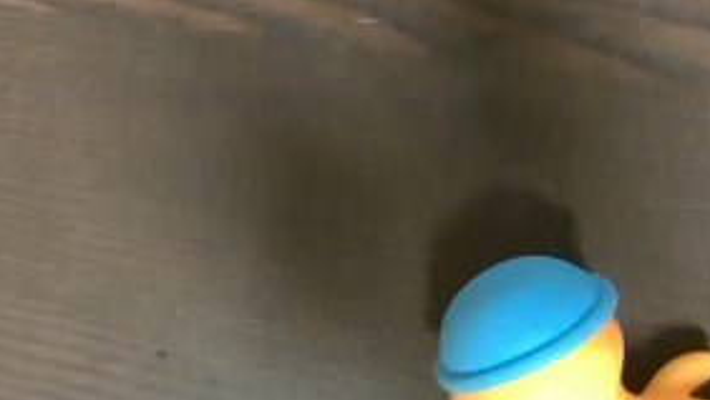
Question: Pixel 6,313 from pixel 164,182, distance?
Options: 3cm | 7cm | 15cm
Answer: 7cm

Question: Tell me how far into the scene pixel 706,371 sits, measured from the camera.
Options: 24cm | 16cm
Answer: 24cm

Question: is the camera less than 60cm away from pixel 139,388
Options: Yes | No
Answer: Yes

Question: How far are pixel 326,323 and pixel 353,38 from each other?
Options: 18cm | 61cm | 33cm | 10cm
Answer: 10cm

